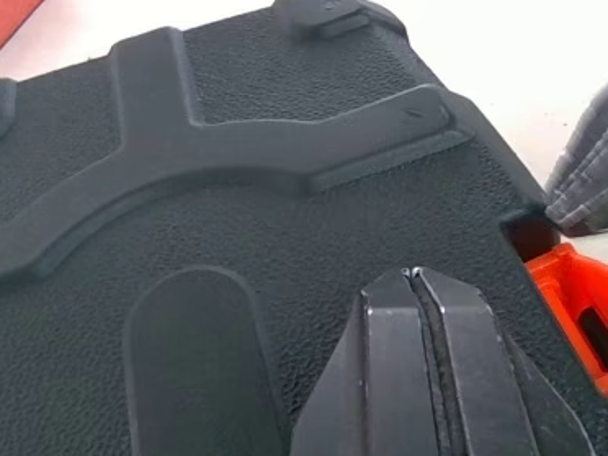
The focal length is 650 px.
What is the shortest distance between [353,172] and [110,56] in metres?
0.086

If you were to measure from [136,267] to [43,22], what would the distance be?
260 mm

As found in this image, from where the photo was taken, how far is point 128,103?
0.523 ft

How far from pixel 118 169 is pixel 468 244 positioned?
0.077m

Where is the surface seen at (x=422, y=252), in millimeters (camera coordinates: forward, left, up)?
(111, -21, -4)

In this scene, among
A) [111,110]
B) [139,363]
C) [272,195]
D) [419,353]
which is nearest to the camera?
[419,353]

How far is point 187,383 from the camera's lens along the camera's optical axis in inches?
3.98

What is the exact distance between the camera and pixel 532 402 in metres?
0.064

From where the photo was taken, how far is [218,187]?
135 mm

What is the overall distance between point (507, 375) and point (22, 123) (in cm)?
14.4

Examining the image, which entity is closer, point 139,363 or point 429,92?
point 139,363

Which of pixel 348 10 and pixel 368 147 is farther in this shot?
pixel 348 10

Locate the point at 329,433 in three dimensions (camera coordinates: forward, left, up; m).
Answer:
(0.064, -0.003, -0.021)

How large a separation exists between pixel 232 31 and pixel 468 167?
84mm

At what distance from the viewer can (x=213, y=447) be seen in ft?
0.306

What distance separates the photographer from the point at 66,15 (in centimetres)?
33.7

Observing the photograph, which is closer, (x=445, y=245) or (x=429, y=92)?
(x=445, y=245)

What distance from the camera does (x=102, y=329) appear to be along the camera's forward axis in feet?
0.377

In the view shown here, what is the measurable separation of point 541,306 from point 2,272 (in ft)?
0.325

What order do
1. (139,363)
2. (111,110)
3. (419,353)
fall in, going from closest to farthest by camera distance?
1. (419,353)
2. (139,363)
3. (111,110)

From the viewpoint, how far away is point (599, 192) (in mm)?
109

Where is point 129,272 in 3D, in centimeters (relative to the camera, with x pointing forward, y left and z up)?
(12.2, 3.2, -0.8)

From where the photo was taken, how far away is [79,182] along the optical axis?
14.2 cm
